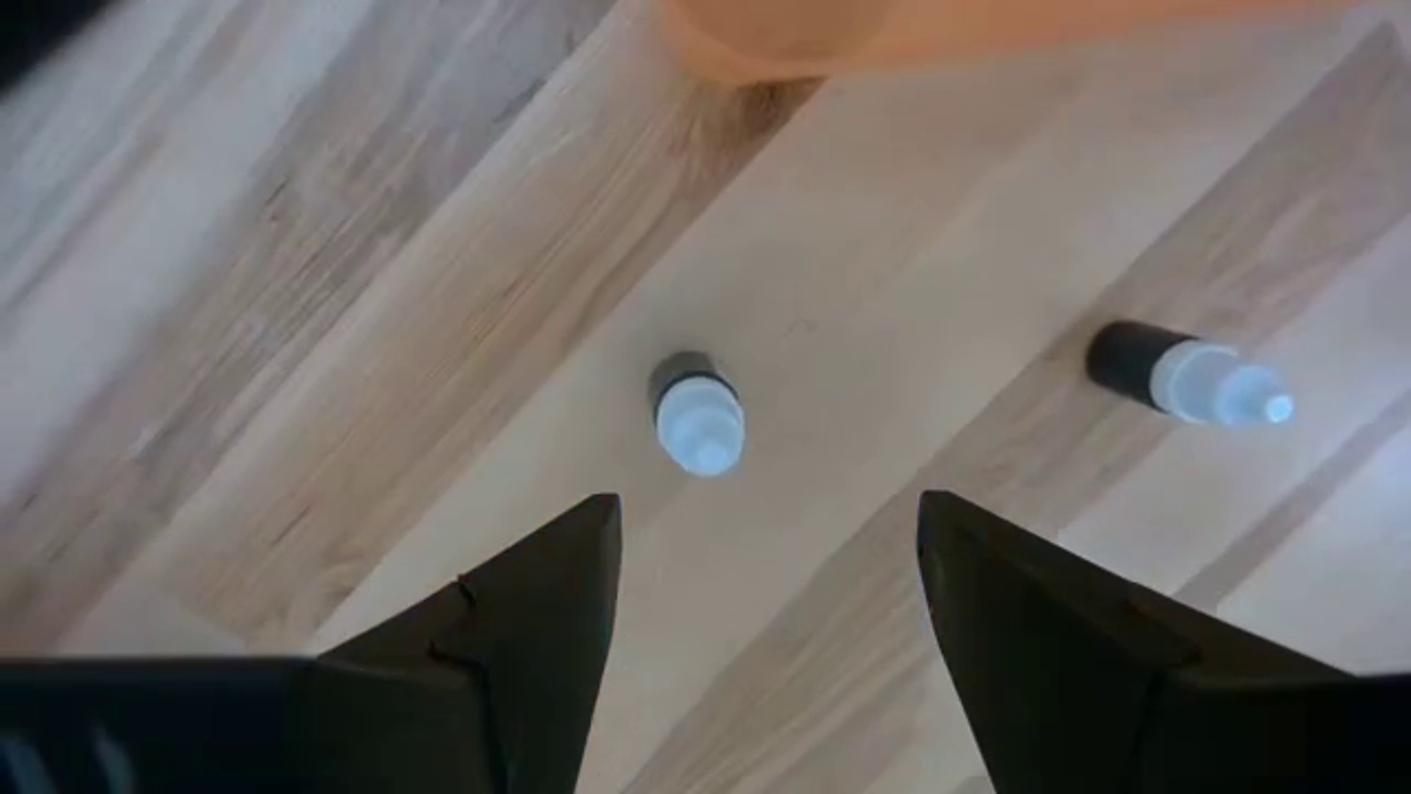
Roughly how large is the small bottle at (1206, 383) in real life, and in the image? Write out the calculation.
True size ≈ 4.7 cm
Edge pixels: (1090, 349), (1293, 409)
Apparent size = √((1293 - 1090)² + (409 - 349)²) = 212 px
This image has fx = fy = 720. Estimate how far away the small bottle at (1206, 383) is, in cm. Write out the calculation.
Depth = focal length × true size / apparent size = 720 × 4.7 / 212 = 16.0 cm
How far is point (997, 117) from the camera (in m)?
0.170
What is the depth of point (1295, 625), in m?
0.226
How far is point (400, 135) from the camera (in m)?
0.155
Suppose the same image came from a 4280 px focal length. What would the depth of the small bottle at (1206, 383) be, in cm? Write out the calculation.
Depth = focal length × true size / apparent size = 4280 × 4.7 / 212 = 94.9 cm
